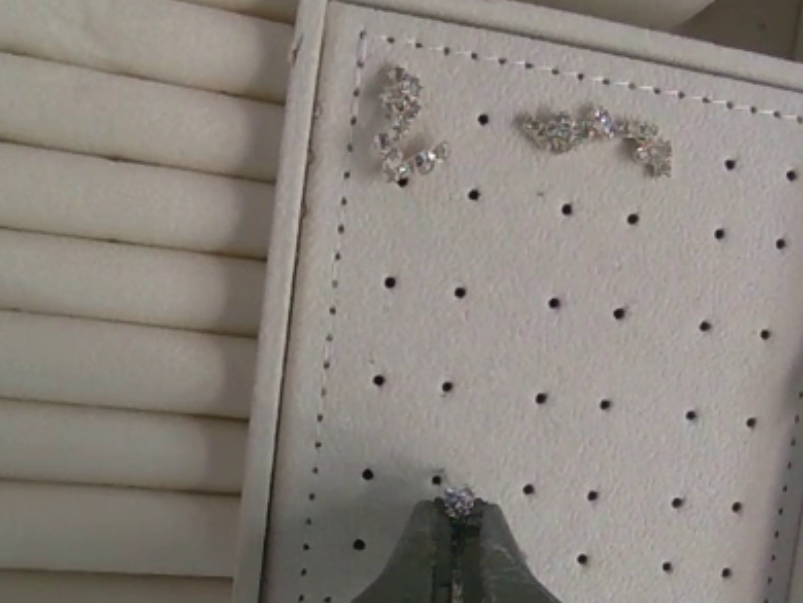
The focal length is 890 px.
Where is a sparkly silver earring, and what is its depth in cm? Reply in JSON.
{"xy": [559, 132], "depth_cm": 14.6}
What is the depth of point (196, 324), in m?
0.147
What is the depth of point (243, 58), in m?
0.142
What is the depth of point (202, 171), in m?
0.145
